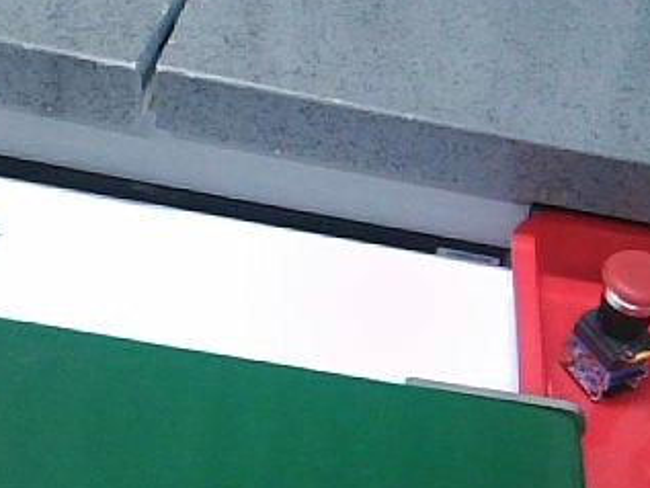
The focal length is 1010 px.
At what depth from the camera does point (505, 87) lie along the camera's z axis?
0.573 m

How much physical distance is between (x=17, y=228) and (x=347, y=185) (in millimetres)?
185

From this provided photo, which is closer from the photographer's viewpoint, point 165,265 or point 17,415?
point 17,415

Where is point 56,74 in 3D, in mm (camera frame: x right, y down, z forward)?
(-140, -88, 542)

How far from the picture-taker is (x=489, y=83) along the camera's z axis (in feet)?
1.878

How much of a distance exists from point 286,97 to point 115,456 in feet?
0.758

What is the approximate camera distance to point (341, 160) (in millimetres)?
557

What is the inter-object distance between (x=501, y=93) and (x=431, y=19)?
8.2cm

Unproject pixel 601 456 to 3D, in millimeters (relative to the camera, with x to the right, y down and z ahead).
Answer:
(138, 106, 493)

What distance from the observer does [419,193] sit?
582 mm

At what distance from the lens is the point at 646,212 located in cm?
55.3

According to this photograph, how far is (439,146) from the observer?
543 mm

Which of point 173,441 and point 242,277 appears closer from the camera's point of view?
point 173,441

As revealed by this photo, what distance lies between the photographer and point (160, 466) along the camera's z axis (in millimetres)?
374

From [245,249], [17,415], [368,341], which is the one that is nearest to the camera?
[17,415]

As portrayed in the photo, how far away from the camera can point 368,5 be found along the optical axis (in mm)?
623

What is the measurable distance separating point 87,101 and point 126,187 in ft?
0.225

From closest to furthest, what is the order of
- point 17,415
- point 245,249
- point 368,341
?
1. point 17,415
2. point 368,341
3. point 245,249

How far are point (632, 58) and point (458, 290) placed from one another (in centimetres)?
18.2

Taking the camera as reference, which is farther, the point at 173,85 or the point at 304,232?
the point at 304,232

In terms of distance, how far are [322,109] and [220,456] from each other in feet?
0.725

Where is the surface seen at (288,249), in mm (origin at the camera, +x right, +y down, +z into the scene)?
(-21, 3, 588)

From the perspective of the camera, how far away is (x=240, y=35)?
57.2cm
